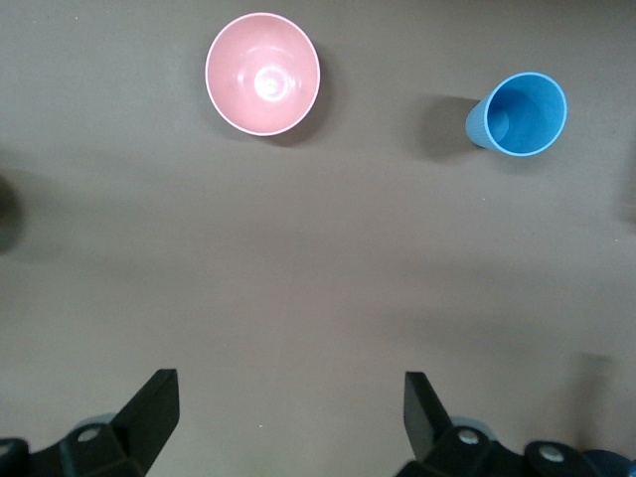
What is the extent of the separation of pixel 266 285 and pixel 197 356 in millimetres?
160

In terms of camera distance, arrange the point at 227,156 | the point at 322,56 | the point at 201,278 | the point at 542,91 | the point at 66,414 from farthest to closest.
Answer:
the point at 66,414, the point at 201,278, the point at 227,156, the point at 322,56, the point at 542,91

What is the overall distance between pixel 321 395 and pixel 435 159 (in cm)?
38.2

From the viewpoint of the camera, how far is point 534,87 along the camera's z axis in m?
0.409

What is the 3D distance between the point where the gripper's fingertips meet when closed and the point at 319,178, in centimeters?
38.4

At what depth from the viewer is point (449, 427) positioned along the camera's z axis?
0.112m

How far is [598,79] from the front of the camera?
477mm

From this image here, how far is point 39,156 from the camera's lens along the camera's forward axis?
53.5 centimetres

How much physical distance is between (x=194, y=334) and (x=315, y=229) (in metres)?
0.245

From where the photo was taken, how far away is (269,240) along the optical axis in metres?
0.540

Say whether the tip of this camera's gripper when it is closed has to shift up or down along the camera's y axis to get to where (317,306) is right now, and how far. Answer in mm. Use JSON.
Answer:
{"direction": "down", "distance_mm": 36}

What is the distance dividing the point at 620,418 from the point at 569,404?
0.077 meters

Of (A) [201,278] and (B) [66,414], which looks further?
(B) [66,414]

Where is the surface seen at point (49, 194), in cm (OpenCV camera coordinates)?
(-38.8, -6.6, 54.5)

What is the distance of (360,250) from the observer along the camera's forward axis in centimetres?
53.6

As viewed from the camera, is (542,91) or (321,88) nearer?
(542,91)

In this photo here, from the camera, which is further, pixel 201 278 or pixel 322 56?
pixel 201 278

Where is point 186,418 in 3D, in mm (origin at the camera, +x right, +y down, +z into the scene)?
(-213, 284, 607)

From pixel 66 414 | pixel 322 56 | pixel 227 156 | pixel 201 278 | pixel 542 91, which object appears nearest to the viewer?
pixel 542 91

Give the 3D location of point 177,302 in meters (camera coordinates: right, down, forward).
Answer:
(-0.212, 0.093, 0.567)

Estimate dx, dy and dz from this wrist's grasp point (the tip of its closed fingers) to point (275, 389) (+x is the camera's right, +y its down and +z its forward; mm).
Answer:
(-58, 168, 423)

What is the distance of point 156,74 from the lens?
0.505 metres

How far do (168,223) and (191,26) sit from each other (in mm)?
262

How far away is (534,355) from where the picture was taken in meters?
0.553

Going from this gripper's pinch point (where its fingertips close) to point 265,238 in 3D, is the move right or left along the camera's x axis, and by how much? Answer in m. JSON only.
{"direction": "left", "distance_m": 0.066}

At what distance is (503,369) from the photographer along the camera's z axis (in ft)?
1.838

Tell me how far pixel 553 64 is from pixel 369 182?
0.270 meters
